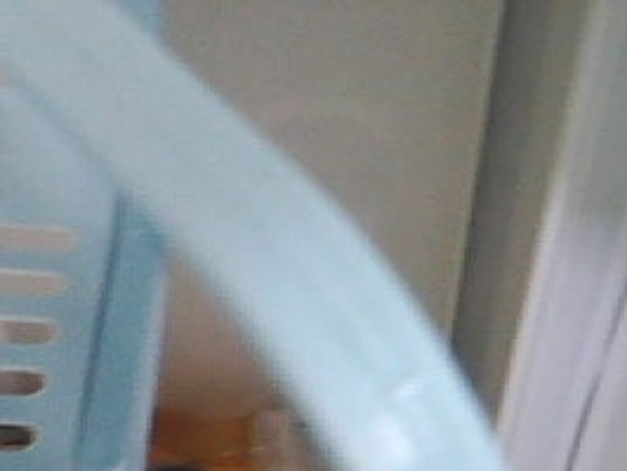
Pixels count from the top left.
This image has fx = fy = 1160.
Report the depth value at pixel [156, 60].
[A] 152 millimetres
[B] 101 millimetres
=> B
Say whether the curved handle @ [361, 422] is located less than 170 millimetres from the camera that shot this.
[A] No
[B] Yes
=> B
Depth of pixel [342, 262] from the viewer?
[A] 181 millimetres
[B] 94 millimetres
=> B
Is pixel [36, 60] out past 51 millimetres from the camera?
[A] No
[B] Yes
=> B
